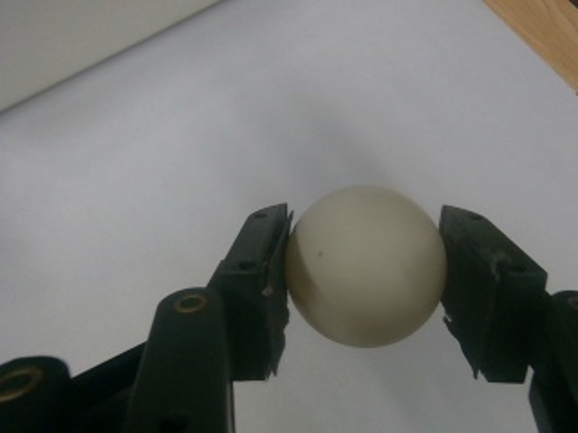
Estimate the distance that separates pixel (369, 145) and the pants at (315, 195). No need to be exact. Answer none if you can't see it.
none
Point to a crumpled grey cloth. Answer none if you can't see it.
none
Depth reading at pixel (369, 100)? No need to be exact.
I'd estimate 28 cm.
